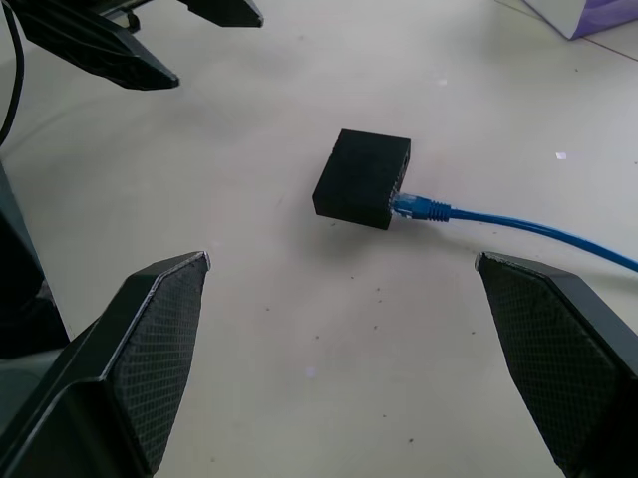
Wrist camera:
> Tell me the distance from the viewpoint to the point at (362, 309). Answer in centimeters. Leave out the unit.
19.5
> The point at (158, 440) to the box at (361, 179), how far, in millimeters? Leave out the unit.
174
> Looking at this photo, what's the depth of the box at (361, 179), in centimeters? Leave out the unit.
21.9
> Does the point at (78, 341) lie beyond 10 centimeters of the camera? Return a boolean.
False
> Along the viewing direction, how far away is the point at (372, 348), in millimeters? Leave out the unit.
183
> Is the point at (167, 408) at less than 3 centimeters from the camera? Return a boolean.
False
